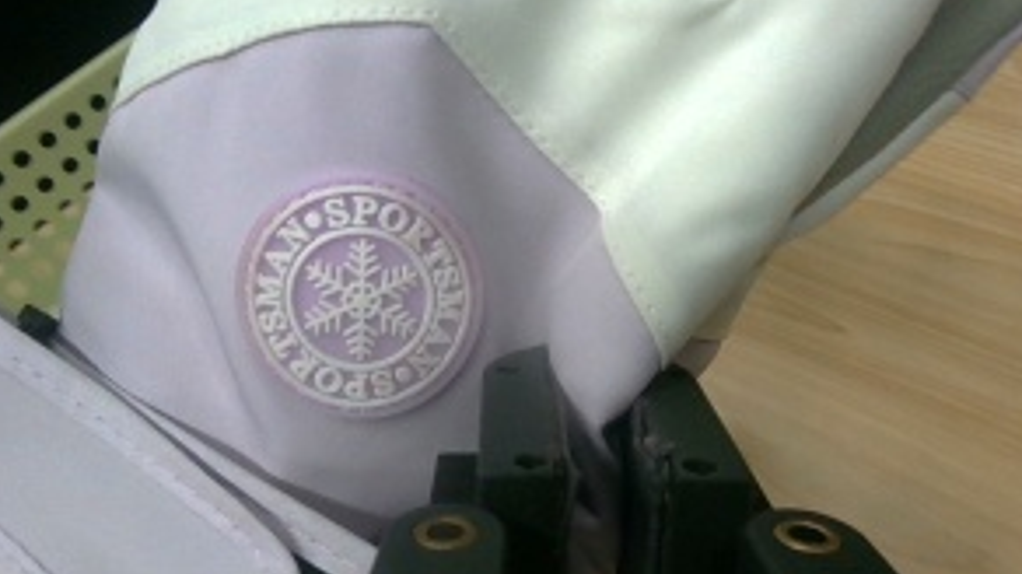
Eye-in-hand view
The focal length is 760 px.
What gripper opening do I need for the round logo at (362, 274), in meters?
0.029
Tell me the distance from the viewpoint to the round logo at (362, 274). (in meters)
0.093
